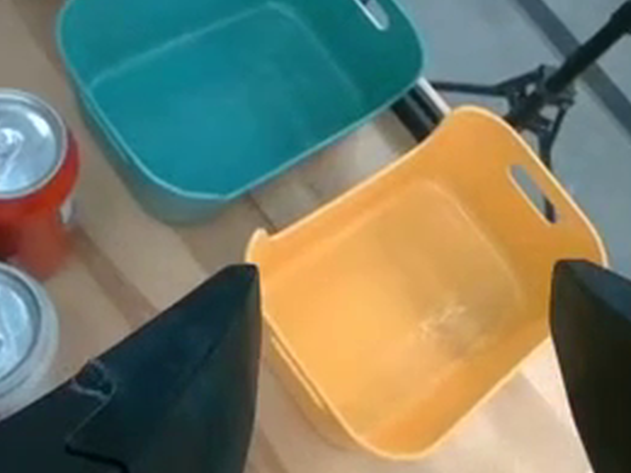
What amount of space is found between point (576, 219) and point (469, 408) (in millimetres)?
147

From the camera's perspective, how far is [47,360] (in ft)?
1.09

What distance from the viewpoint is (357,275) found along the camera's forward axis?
1.678ft

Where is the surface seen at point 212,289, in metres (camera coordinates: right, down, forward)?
(-0.012, 0.006, 0.097)

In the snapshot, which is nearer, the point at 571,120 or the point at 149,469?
the point at 149,469

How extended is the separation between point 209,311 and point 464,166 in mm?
449

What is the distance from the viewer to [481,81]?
5.532ft

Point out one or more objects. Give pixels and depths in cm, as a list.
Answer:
- orange bin (428, 285): 52.2 cm

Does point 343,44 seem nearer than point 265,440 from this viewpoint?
No

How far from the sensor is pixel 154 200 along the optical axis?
0.45 metres

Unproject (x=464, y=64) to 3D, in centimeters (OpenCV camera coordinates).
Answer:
(32.7, -37.7, 169.2)

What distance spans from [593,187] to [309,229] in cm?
134.0

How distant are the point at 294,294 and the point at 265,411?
0.07 meters

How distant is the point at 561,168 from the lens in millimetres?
1659

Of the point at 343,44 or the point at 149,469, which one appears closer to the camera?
the point at 149,469

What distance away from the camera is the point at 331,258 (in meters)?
0.51

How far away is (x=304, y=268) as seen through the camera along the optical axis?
503 mm

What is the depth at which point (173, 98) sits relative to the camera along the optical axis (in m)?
0.52
